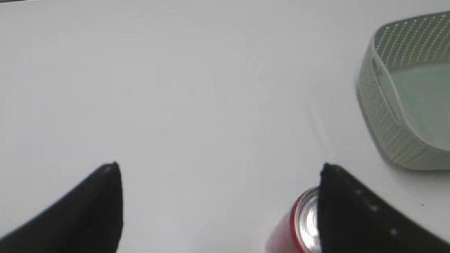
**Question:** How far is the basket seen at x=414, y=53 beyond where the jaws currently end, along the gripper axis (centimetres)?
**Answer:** 35.2 centimetres

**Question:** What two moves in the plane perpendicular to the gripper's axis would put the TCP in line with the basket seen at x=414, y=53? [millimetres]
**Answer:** Right by 239 millimetres, down by 57 millimetres

